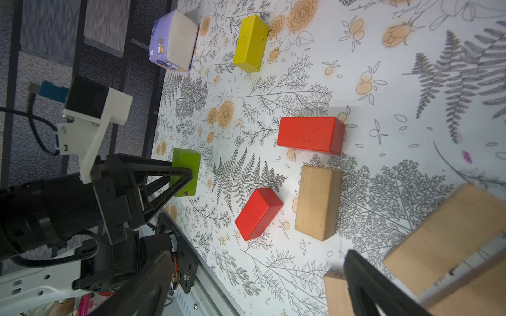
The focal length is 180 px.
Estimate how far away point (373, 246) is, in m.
0.152
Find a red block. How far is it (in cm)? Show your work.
Location: (264, 204)
Opposite edges: (242, 235), (273, 191)
Span in the image = sqrt((273 - 242)^2 + (235 - 191)^2) = 54 px
True span ≈ 6.5 cm
Depth = focal length * true span / span in the image = 180 * 6.5 / 54 = 21.7 cm
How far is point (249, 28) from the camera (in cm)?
24.2
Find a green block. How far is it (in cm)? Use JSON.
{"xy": [185, 158], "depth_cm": 24.1}
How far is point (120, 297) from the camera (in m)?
0.063
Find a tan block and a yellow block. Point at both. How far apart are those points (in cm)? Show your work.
Tan block: pixel (320, 180), depth ≈ 15.8 cm
Yellow block: pixel (252, 41), depth ≈ 24.3 cm
Difference across the image ≈ 18.0 cm
Depth difference = 24.3 - 15.8 = 8.5 cm
Distance = sqrt(difference across the image^2 + depth difference^2) = sqrt(18.0^2 + 8.5^2) = 19.9 cm
